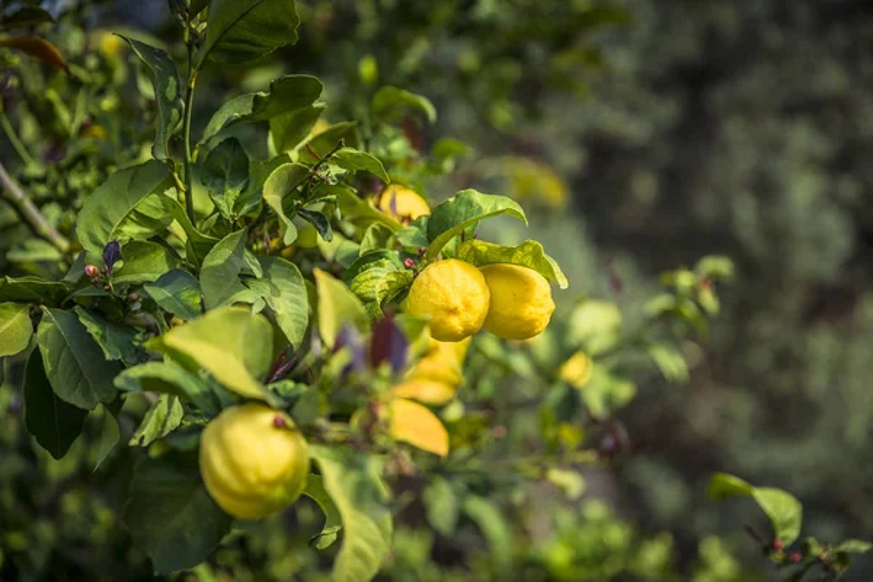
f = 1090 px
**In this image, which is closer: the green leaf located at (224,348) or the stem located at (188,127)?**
The green leaf.

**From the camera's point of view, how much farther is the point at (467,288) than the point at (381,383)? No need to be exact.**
About 13 cm.

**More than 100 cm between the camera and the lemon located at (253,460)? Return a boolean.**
False

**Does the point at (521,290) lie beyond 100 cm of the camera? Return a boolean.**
False

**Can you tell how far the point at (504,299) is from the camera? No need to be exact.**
About 77 cm.

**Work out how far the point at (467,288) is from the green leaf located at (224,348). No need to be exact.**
About 18 cm.

